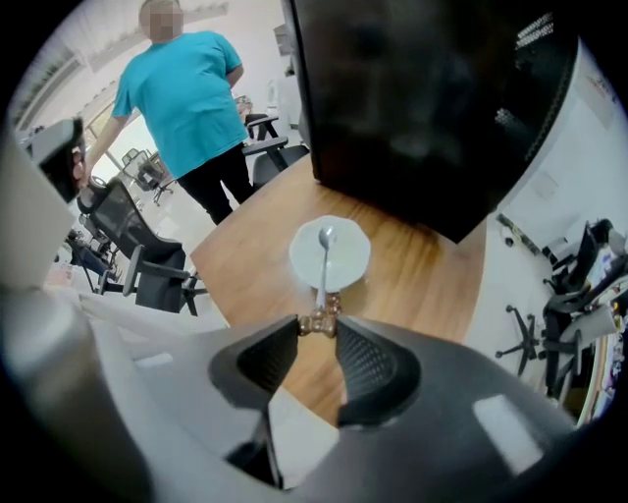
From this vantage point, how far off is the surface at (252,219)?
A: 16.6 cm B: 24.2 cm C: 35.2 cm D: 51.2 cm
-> C
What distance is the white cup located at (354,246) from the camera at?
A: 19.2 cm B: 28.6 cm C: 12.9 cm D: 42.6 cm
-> A
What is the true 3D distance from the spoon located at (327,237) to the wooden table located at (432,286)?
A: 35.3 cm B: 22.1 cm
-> B
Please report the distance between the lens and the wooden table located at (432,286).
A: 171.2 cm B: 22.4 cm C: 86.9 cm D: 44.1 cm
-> B
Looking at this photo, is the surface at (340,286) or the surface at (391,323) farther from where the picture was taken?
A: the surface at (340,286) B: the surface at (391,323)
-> B
